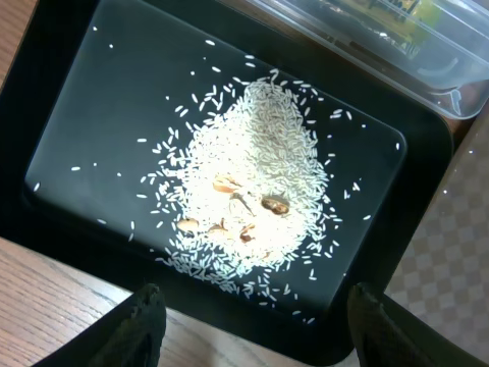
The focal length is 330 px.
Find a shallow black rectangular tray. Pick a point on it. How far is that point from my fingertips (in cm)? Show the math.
Where the fingertips would meet: at (250, 301), depth ≈ 9.5 cm
Shallow black rectangular tray: at (5, 210), depth ≈ 22.1 cm
Forward = object depth − fingertip depth = 22.1 − 9.5 = 12.6 cm
Right of the fingertips ≈ -16.7 cm
Down from the fingertips ≈ -1.6 cm
Total distance = √(forward² + right² + down²) = √(12.6² + (-16.7)² + (-1.6)²) = 21.0 cm
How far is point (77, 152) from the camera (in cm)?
23.8
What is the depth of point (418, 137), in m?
0.239
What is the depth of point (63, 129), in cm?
23.6
